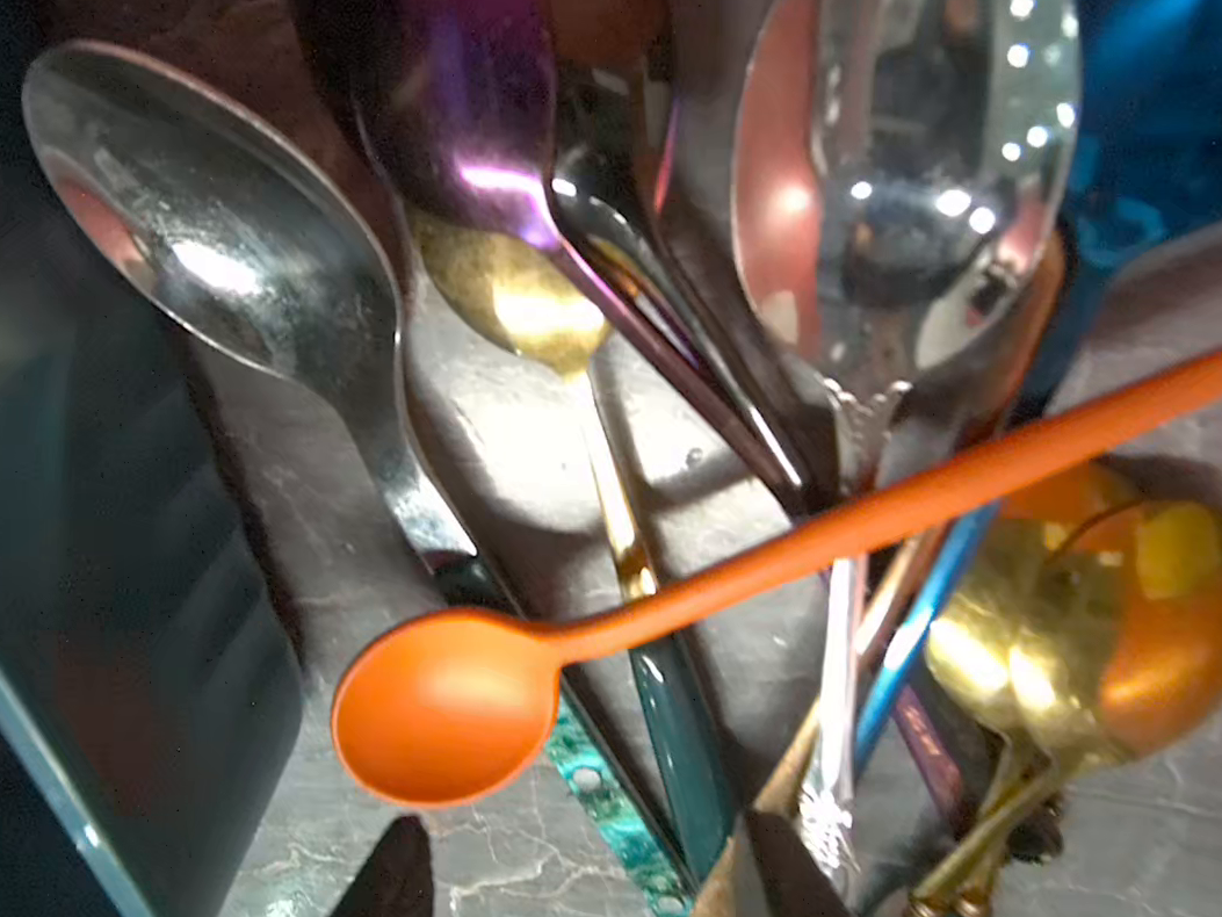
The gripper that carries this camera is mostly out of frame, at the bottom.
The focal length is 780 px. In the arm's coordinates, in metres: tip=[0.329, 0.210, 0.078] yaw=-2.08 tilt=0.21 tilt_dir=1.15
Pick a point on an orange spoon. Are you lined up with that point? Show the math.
Orange spoon: pixel (809, 535)
Going straight down, the gripper lands at: (644, 597)
Offset right in the image ~ 0.027 m
Offset up in the image ~ 0.015 m
Image right, in the arm's axes = (cos(yaw), sin(yaw)) = (cos(-2.08), sin(-2.08)) = (-0.487, -0.873)
Image up, in the arm's axes = (-sin(yaw), cos(yaw)) = (0.873, -0.487)
Move = offset right * image right + offset up * image up = 0.027 * (-0.487, -0.873) + 0.015 * (0.873, -0.487) = (0.000, -0.031) m
New position = tip + move = (0.329, 0.210) + (0.000, -0.031) = (0.329, 0.179) m
Length of the move = sqrt(0.000**2 + (-0.031)**2) = 0.031 m
Lined up (within 0.02 m)? 0.031 >= 0.02, so no
